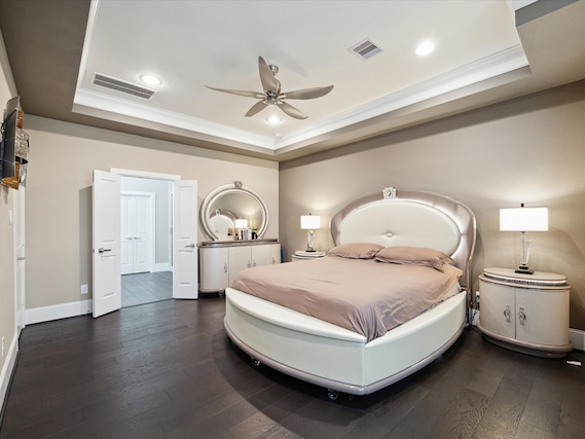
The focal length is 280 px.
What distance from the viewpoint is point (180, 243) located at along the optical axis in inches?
195

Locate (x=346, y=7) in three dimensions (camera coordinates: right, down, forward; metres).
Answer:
(0.43, -1.67, 2.21)

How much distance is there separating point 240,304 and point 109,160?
10.8ft

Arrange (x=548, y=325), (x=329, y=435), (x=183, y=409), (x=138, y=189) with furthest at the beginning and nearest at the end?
1. (x=138, y=189)
2. (x=548, y=325)
3. (x=183, y=409)
4. (x=329, y=435)

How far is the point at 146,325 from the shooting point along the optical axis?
361cm

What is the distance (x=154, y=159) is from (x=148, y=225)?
3.63 m

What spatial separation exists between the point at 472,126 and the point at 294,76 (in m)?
2.29

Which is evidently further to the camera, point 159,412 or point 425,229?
point 425,229

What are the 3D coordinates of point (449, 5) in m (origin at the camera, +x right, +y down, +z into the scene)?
(1.23, -1.67, 2.16)

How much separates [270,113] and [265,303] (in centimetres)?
300

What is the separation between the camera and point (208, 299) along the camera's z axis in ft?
16.0

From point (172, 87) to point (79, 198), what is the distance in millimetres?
2078

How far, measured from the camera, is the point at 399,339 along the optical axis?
204 cm

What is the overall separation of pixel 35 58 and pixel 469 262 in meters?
4.80

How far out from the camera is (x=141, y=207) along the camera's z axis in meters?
7.75

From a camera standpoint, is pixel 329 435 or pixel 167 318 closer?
pixel 329 435

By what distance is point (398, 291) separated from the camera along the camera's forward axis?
2.31m

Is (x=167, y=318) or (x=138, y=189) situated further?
(x=138, y=189)

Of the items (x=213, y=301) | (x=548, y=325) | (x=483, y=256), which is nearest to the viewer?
(x=548, y=325)

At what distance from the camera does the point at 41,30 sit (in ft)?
7.12

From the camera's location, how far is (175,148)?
5.01 metres

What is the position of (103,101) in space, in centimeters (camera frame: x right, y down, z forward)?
(-251, -158, 388)

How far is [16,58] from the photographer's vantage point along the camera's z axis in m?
2.50
